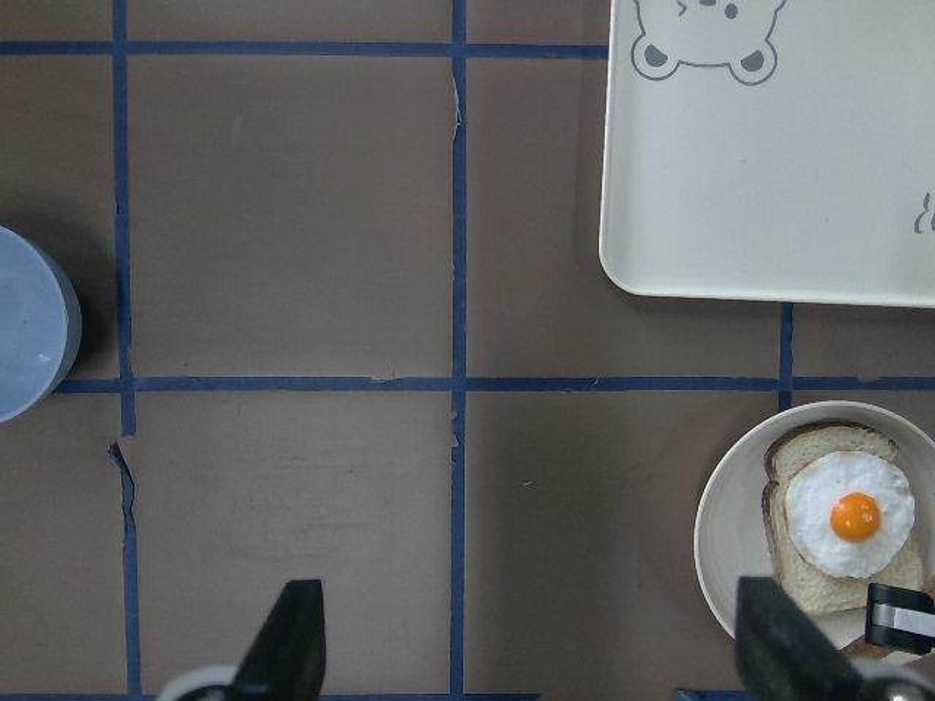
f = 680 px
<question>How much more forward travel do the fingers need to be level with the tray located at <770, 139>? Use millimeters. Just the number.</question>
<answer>348</answer>
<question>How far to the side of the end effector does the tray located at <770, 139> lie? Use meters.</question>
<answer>right by 0.199</answer>
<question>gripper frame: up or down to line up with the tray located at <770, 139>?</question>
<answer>up</answer>
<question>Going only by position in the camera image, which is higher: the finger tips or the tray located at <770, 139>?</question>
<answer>the tray located at <770, 139></answer>
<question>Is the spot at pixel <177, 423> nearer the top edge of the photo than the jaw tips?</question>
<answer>yes</answer>
